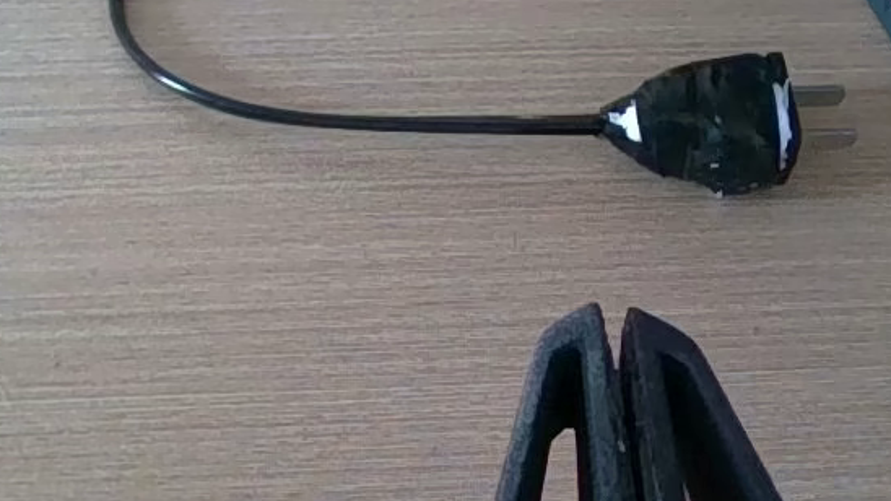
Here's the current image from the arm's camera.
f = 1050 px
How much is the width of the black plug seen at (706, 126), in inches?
1.6 in
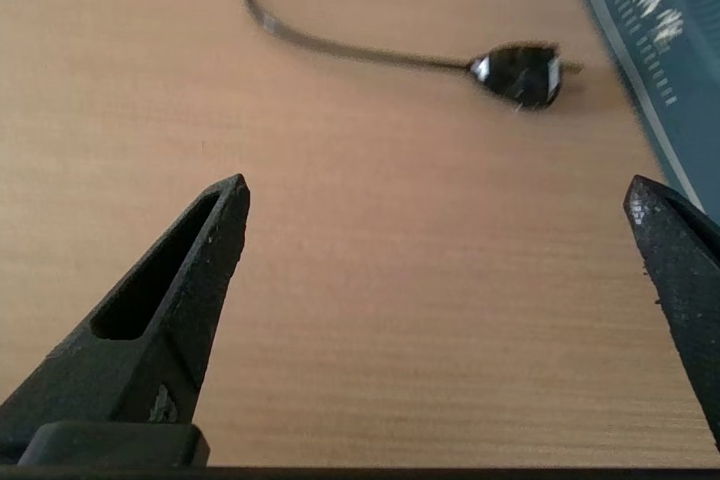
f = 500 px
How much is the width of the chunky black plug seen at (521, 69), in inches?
1.6 in
